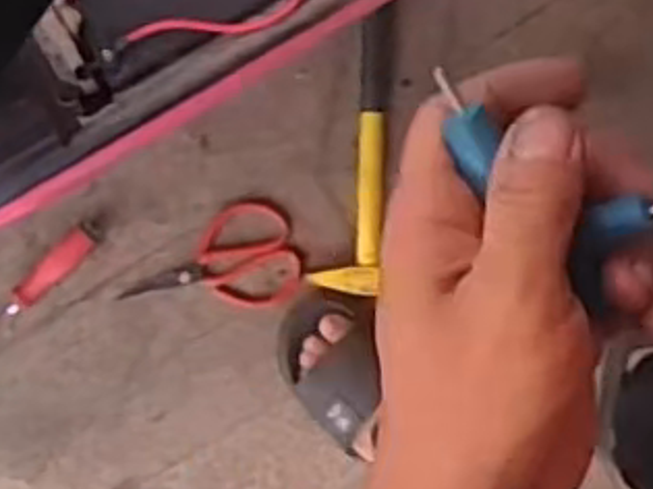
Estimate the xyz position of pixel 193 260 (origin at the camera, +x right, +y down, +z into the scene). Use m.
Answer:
(-0.138, 0.016, 1.210)

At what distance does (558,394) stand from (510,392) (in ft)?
0.05

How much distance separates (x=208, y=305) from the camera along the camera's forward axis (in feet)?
3.99

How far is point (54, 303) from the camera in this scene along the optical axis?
47.94 inches

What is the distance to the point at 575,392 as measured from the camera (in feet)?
1.05

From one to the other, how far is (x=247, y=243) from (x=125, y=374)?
0.19 metres

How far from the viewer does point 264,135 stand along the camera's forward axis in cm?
120.4

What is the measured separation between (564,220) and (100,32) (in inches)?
24.31

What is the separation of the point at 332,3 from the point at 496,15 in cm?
33.7

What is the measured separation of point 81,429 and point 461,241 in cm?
97.4

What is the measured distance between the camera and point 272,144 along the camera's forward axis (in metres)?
1.21

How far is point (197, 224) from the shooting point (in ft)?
3.97

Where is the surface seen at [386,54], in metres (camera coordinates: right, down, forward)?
(0.058, -0.188, 1.186)

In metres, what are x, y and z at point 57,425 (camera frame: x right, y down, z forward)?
(-0.288, 0.194, 1.229)

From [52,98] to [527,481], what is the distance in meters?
0.63

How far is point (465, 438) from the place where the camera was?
30.9 cm

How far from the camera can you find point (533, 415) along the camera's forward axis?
0.31 m

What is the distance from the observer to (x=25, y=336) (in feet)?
4.01
